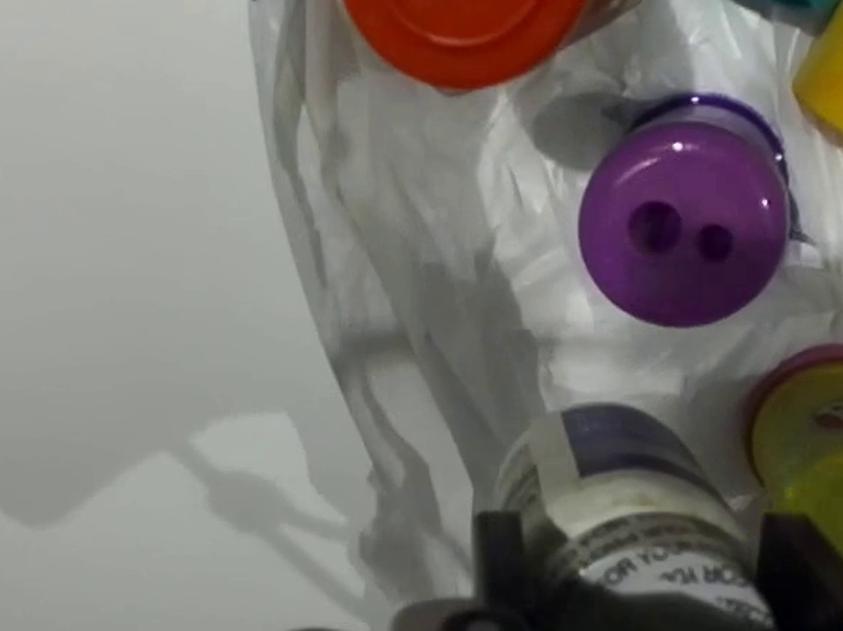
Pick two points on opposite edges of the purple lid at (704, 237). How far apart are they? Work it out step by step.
Real size ≈ 4.4 cm
Opposite edges: (623, 139), (755, 297)
Size in pixels = √((755 − 623)² + (297 − 139)²) = 206 px
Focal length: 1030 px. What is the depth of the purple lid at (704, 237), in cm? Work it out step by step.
Depth = focal length × real size / size in pixels = 1030 × 4.4 / 206 = 22.0 cm
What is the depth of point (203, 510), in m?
0.360
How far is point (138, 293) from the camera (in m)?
0.329
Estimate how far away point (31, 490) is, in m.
0.372
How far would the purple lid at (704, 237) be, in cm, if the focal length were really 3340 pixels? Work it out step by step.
Depth = focal length × real size / size in pixels = 3340 × 4.4 / 206 = 71.3 cm
